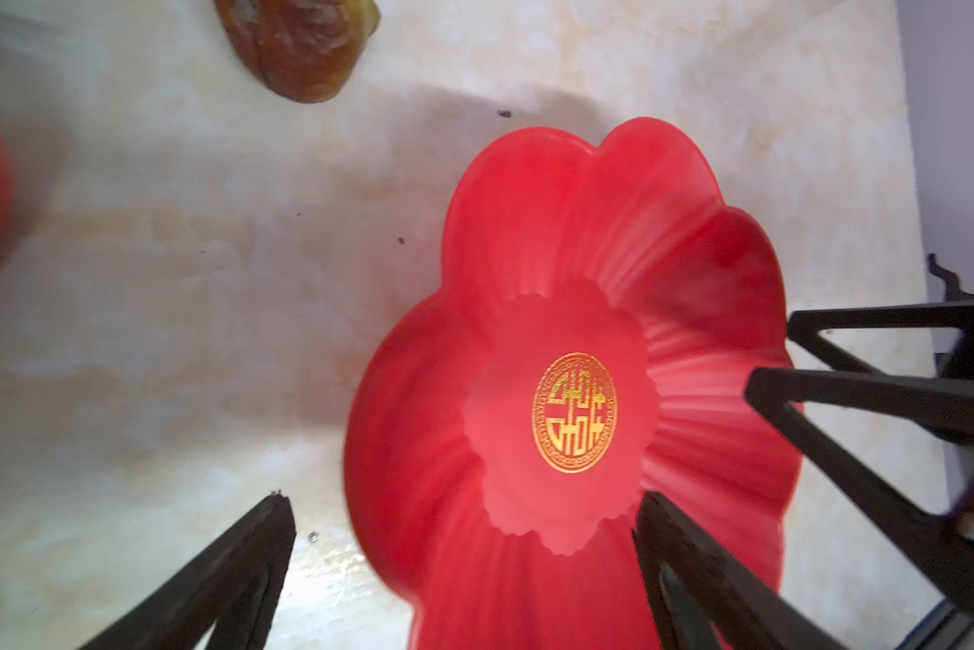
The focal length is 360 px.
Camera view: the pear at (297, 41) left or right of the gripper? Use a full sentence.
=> To reach the pear at (297, 41), the hand has to go left.
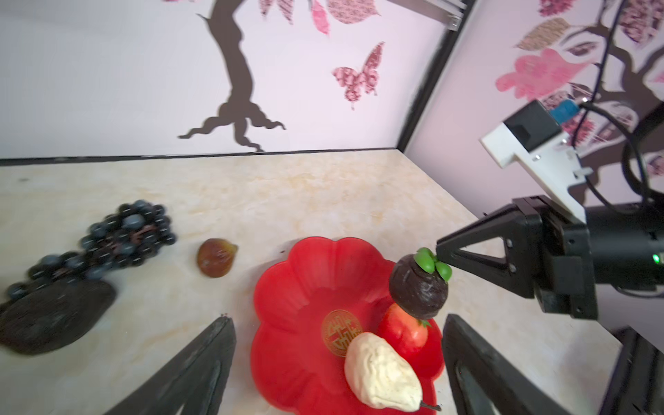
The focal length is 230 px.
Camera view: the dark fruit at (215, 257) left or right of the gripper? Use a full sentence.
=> To reach the dark fruit at (215, 257), the hand has to go left.
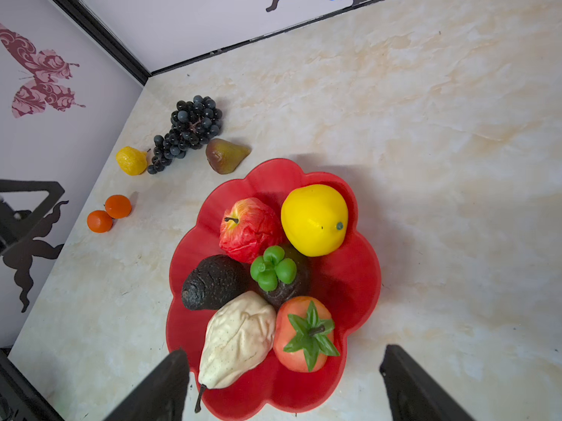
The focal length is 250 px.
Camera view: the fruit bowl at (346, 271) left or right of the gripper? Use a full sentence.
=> To reach the fruit bowl at (346, 271), the hand has to go right.
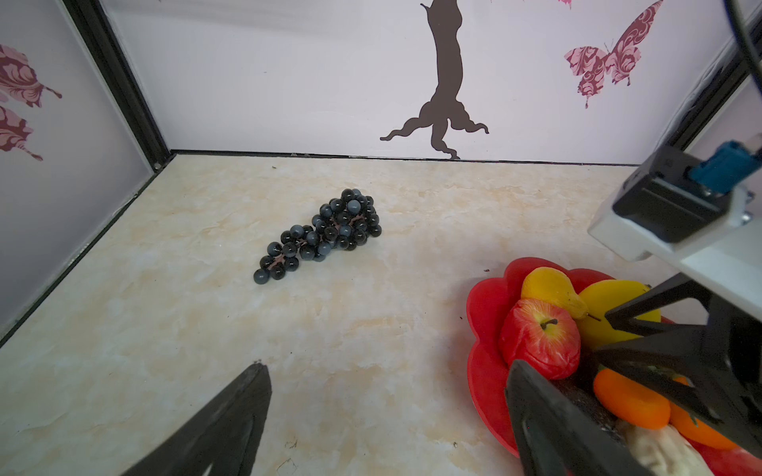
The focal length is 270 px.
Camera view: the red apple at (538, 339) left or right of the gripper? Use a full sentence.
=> To reach the red apple at (538, 339), the hand has to go right.
